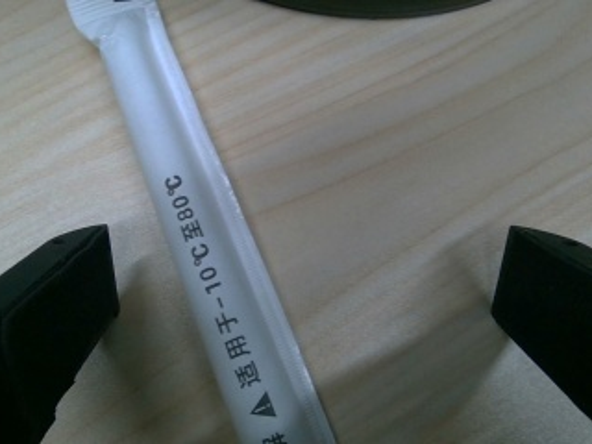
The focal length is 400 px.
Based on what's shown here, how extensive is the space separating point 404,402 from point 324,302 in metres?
0.029

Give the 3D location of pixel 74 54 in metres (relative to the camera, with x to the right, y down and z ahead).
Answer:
(-0.067, -0.051, 0.117)

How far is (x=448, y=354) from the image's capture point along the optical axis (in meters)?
0.098

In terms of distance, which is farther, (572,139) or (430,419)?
(572,139)

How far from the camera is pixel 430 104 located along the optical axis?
0.118m

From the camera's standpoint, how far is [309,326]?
0.098m

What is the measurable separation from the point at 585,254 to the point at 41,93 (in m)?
0.139

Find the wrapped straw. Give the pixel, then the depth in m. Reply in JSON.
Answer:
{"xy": [222, 278], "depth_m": 0.092}

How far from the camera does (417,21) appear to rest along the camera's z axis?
127mm

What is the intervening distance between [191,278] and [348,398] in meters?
0.046

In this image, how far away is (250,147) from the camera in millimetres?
111

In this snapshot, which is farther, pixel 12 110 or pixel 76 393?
pixel 12 110

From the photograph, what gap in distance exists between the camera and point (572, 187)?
0.113 meters

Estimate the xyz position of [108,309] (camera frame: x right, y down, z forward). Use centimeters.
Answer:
(-3.9, 1.8, 8.1)

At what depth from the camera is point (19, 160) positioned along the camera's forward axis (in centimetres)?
10.6

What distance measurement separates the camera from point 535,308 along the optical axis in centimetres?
8.0

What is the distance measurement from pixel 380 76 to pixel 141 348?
0.099 meters
